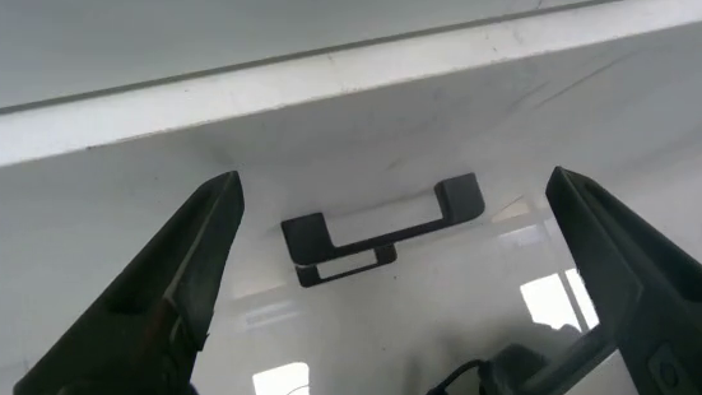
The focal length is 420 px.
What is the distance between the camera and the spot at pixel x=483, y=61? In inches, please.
It's 4.9 inches away.
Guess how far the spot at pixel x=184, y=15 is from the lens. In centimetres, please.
I'd estimate 9.2 centimetres.
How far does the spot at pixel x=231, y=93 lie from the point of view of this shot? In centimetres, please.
That's 11.4 centimetres.
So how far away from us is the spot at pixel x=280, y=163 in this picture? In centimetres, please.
About 14.8 centimetres.
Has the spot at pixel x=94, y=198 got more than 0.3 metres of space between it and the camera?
no
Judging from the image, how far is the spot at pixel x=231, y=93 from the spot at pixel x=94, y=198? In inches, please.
About 2.2 inches apart.
